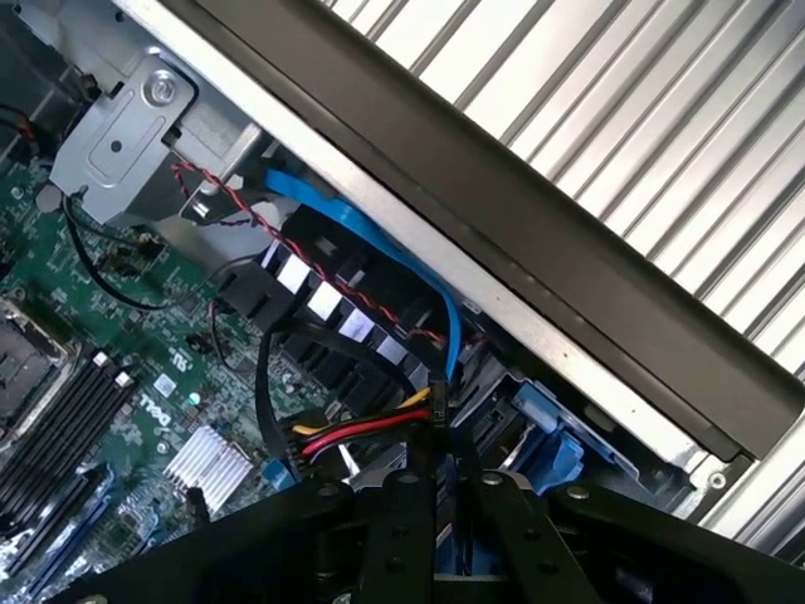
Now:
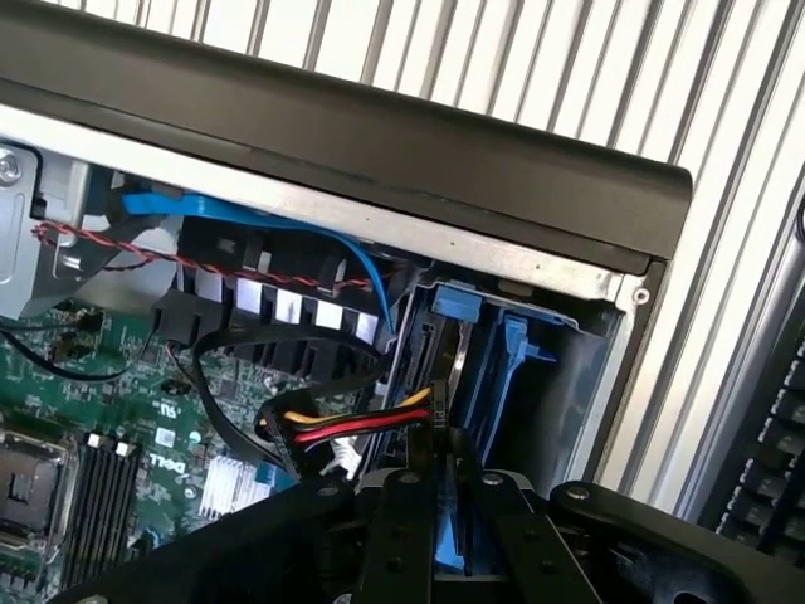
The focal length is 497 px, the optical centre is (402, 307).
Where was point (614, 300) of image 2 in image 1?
[690, 472]
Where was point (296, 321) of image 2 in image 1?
[358, 341]
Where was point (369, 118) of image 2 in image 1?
[541, 211]
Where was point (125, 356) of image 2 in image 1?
[165, 294]
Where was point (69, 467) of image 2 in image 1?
[61, 372]
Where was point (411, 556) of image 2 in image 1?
on the gripper
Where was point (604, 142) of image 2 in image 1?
hidden
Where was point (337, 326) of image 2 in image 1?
[395, 363]
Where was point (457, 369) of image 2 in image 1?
[505, 465]
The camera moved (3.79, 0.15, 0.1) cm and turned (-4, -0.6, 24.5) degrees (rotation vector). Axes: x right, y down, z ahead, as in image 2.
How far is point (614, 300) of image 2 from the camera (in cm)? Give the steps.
Same point in image 1: (690, 472)
Lens distortion: small
Corrected for the turn = (690, 472) rotated by (4, 0.6, -24.5) degrees = (729, 303)
Disparity in x = 729 − 614 = 115 px
Pixels from centre = 729 − 402 = 327 px
Depth = (focal length × move right − pixels from centre × move ahead) / disparity = (497 × 3.79 − 327 × 0.1) / 115 = (1883.63 − 32.7) / 115 = 1850.93 / 115 = 16.1 cm
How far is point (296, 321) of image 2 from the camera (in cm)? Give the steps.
Same point in image 1: (358, 341)
Lens distortion: small
Corrected for the turn = (358, 341) rotated by (4, 0.6, -24.5) degrees = (374, 321)
Disparity in x = 374 − 296 = 78 px
Pixels from centre = 374 − 402 = -28 px
Depth = (focal length × move right − pixels from centre × move ahead) / disparity = (497 × 3.79 − (-28) × 0.1) / 78 = (1883.63 − (-2.8)) / 78 = 1886.43 / 78 = 24.2 cm
